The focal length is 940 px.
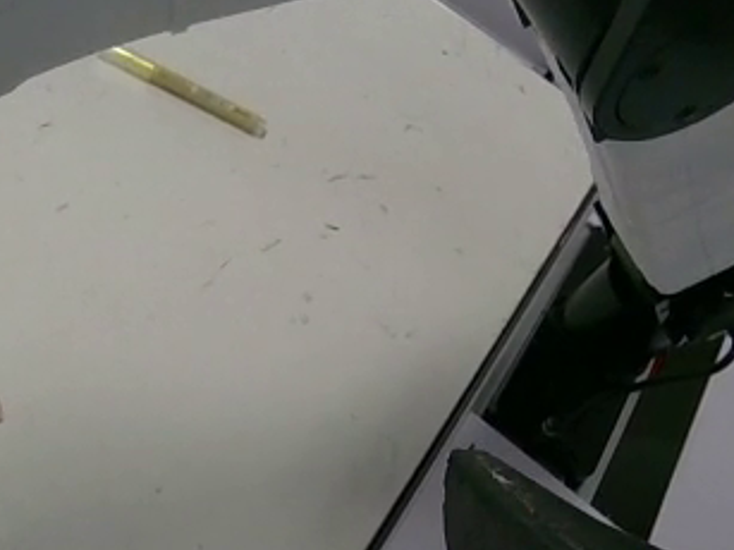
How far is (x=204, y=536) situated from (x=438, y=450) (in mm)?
152

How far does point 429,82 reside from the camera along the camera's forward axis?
2.371ft

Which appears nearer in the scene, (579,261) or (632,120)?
(632,120)

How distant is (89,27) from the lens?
20.5 centimetres

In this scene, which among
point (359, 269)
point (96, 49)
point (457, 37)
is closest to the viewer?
point (96, 49)

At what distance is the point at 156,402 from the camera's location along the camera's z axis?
1.560 ft

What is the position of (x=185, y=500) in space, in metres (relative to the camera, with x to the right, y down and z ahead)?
(-0.089, 0.112, 0.452)

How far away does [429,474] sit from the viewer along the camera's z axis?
522 millimetres

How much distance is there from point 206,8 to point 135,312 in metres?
0.31

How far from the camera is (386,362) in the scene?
555 millimetres

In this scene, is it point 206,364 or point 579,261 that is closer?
point 206,364

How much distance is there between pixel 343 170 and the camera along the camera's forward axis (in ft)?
2.07

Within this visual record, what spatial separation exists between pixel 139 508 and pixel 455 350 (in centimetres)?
22.6

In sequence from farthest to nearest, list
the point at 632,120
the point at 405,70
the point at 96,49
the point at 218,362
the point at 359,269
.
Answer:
the point at 405,70 > the point at 359,269 > the point at 218,362 > the point at 632,120 > the point at 96,49

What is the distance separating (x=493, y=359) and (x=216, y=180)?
20.3 cm

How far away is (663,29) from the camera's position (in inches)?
10.86

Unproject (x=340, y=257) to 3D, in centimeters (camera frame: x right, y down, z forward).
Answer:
(-1.7, -1.1, 58.8)

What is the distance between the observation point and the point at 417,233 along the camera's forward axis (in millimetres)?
626

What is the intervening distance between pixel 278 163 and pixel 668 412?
295mm

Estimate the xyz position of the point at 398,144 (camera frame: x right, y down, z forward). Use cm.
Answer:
(1.9, -8.9, 67.0)

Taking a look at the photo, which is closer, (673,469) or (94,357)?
(94,357)

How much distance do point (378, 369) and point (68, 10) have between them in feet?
1.23

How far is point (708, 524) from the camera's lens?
0.59 m
